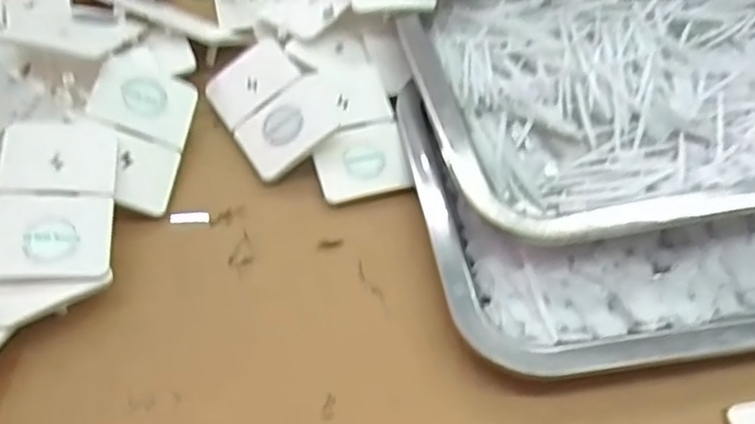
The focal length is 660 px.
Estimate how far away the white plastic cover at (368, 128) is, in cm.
37.7
